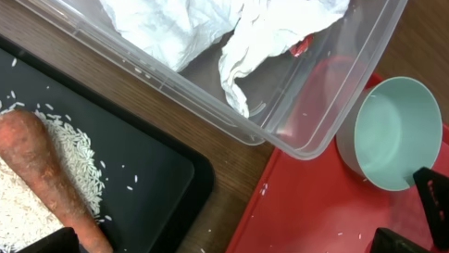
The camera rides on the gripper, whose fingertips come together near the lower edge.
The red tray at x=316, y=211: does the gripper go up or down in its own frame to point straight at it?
In the tool frame, pointing straight at the red tray at x=316, y=211 requires the gripper to move down.
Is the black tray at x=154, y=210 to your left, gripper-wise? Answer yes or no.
Yes
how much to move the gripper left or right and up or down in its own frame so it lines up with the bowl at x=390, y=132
The in-plane displacement from the gripper axis to the bowl at x=390, y=132 amounts to 198 mm right and 82 mm down.
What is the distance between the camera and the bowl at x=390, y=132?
Maybe 363 mm.
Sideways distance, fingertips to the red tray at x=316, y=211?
Should be 101 mm right.
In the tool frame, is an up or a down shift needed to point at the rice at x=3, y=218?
To aim directly at the rice at x=3, y=218, the end effector must shift, in its own frame, down.
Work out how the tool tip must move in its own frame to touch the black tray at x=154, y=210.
Shift 70 mm left, 118 mm down and 157 mm forward.
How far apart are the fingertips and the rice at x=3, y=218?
242 mm in a straight line.
